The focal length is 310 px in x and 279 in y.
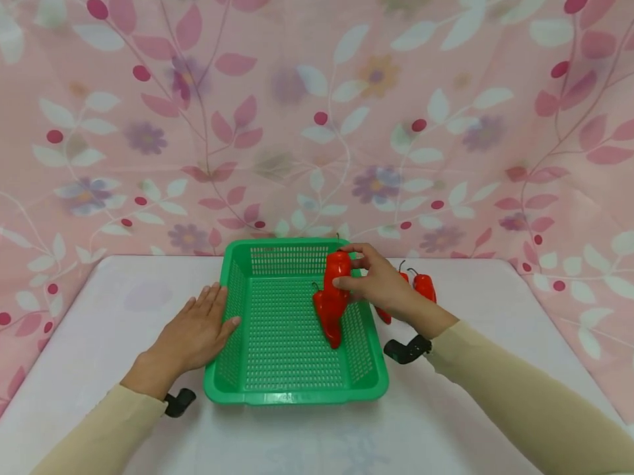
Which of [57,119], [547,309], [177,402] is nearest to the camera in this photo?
[177,402]

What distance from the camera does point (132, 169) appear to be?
0.563m

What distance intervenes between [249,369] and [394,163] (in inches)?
19.49

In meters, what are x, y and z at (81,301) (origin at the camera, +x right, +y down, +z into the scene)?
(-0.497, 0.149, 0.606)

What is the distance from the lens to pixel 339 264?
51.6 centimetres

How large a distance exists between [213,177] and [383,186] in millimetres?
335

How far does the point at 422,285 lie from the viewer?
0.672 meters

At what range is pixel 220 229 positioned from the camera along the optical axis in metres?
0.687

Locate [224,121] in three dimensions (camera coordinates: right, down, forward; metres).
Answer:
(-0.154, -0.215, 0.503)

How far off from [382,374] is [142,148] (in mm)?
580

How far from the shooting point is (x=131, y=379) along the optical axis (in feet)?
1.163

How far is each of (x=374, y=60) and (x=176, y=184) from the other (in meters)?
0.428

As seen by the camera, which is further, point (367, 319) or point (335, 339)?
point (335, 339)

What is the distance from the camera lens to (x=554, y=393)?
0.338 m

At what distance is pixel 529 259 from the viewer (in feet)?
2.419

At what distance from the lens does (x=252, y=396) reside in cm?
42.1

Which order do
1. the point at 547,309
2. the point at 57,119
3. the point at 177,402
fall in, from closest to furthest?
the point at 177,402 < the point at 57,119 < the point at 547,309

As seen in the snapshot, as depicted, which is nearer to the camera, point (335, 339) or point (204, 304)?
point (204, 304)

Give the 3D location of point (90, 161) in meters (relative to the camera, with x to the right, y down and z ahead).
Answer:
(-0.415, -0.155, 0.529)

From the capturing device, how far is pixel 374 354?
1.566 ft

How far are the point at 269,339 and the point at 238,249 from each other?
212mm

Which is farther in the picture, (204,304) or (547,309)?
(547,309)

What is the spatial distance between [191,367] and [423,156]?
0.545 m
